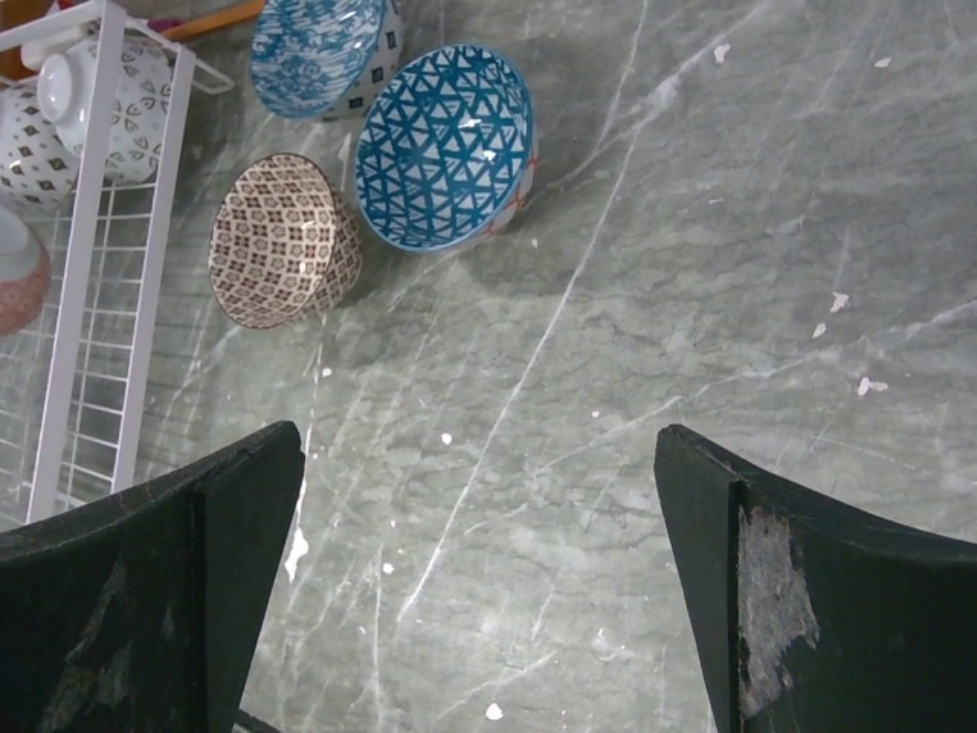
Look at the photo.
Relative to the end effector, the blue bowl located at [324, 54] falls on the left.
Along where the gripper points, the separation between its tips and the blue bowl located at [324, 54] is 36.7 cm.
